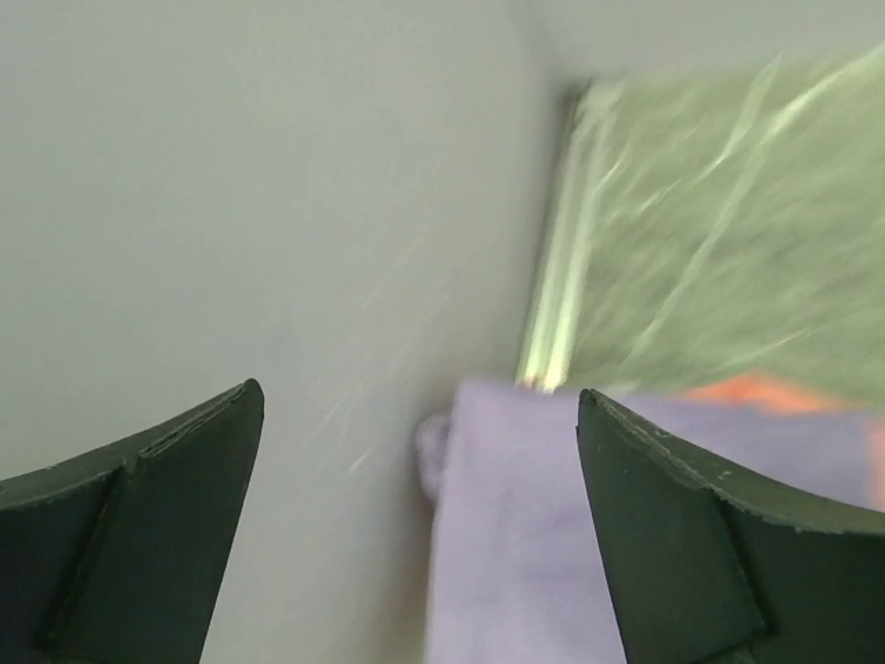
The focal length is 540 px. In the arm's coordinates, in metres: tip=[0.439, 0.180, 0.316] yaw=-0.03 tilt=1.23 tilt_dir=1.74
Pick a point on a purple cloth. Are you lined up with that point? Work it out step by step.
Purple cloth: at (517, 577)
Where the gripper would land if lowered vertically: (629, 464)
Gap right in the picture ≈ -0.046 m
Gap up in the picture ≈ -0.068 m
Picture right, in the arm's axes = (cos(yaw), sin(yaw)) = (cos(-0.03), sin(-0.03)) = (1.000, -0.030)
Picture up, in the arm's axes = (-sin(yaw), cos(yaw)) = (0.030, 1.000)
Move = gap right × picture right + gap up × picture up = -0.046 × (1.000, -0.030) + (-0.068) × (0.030, 1.000) = (-0.048, -0.067) m
Goal = tip + move = (0.439, 0.180) + (-0.048, -0.067) = (0.391, 0.113) m
Length of the move = √((-0.048)² + (-0.067)²) = 0.082 m
Lined up (within 0.02 m)? 0.082 ≥ 0.02, so no
